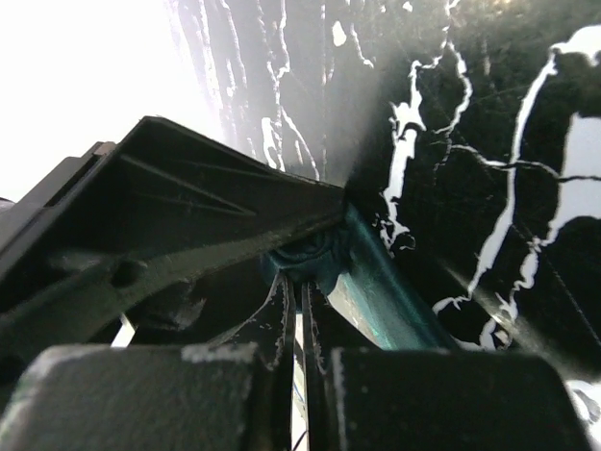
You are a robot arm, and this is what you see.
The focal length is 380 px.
Question: For the surface at (120, 157) and the surface at (533, 405), how much farther from the camera is the first? Answer in meters. Digits only.
Answer: 0.102

Question: Say the depth of the surface at (439, 114). Answer in meters. Digits only.
Answer: 0.089

Question: How much distance separates the camera from the surface at (54, 301)? Answer in meters. Digits only.
Answer: 0.096

Question: Compute the norm of the vector from the surface at (54, 301) to the surface at (408, 305). Answer in meters. Digits only.
Answer: 0.103

Question: Which is farther out, the surface at (393, 100) or the surface at (408, 305)?
Answer: surface at (408, 305)

